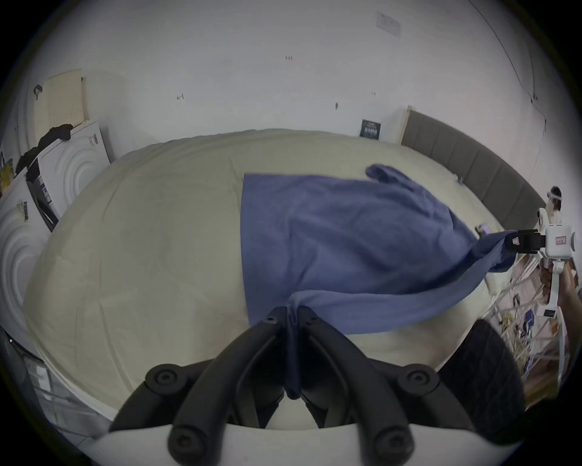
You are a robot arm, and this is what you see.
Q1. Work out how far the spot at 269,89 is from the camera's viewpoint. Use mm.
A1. 774 millimetres

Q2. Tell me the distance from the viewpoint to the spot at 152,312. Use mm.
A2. 177 millimetres

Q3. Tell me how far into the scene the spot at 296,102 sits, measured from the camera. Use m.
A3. 0.856 metres

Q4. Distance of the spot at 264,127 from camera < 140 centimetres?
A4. yes

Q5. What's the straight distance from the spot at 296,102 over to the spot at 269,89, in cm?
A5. 18.2 centimetres

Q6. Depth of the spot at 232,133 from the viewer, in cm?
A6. 79.8 centimetres

